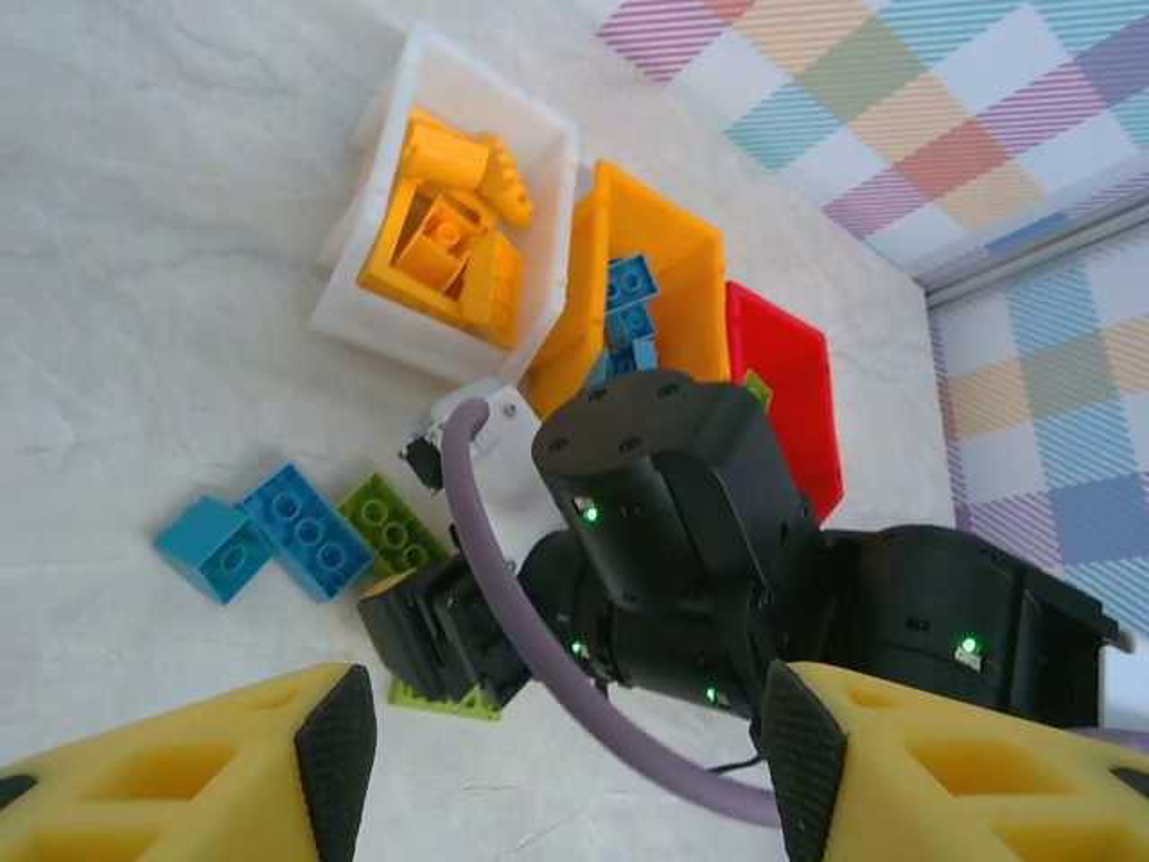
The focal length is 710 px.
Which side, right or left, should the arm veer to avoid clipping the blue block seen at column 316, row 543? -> right
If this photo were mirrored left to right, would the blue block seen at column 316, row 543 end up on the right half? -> yes
